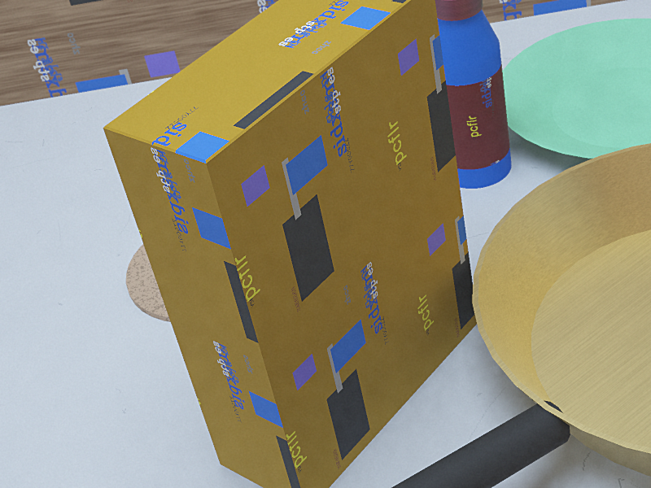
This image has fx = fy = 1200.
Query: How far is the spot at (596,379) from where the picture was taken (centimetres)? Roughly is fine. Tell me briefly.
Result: Maybe 61 cm.
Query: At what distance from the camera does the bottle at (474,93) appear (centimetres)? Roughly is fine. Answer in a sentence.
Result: The depth is 71 cm.
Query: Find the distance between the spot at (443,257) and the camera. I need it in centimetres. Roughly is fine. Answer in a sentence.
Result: Its depth is about 61 cm.
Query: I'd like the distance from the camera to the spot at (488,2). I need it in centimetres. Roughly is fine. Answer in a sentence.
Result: The spot at (488,2) sits about 122 cm away.
